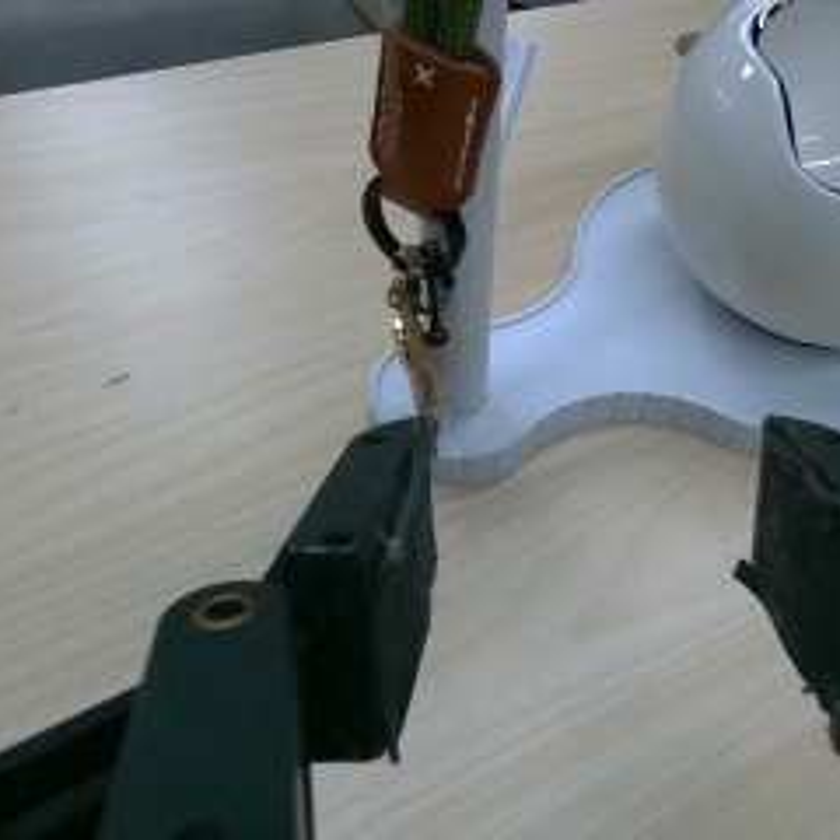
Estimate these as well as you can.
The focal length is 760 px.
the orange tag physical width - 2.2 cm
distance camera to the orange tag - 14.2 cm
